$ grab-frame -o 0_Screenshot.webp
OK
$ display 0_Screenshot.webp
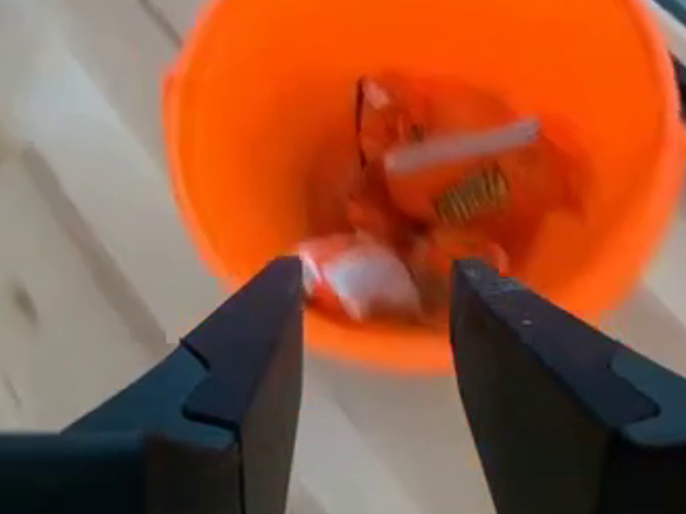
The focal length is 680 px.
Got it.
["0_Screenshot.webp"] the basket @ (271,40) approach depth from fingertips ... 14.5 centimetres
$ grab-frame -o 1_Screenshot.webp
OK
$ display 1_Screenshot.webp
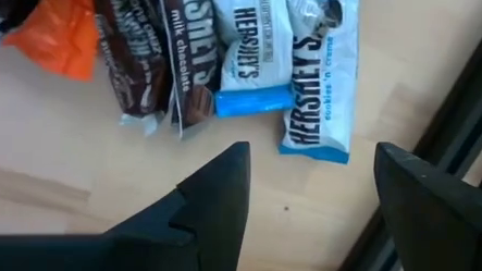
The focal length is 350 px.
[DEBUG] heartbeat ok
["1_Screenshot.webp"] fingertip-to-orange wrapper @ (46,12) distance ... 11.0 centimetres
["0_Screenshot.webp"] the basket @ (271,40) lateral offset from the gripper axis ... 3.1 centimetres to the left
